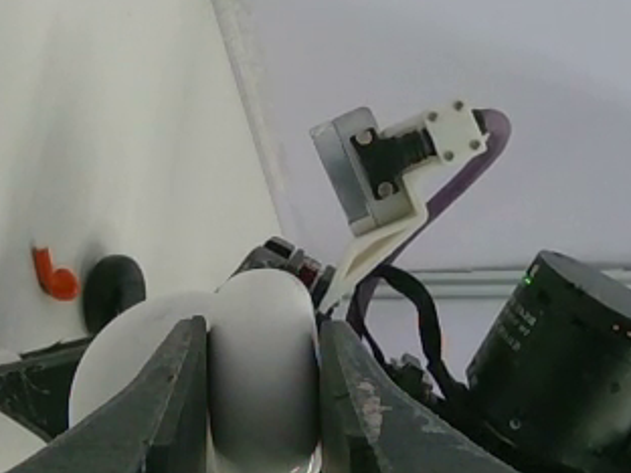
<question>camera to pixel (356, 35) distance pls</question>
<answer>0.697 m</answer>
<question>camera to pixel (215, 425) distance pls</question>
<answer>0.141 m</answer>
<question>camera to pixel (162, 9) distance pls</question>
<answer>0.527 m</answer>
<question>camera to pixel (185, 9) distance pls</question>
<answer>0.584 m</answer>
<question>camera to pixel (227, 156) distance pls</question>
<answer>0.704 m</answer>
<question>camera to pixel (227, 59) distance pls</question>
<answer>0.711 m</answer>
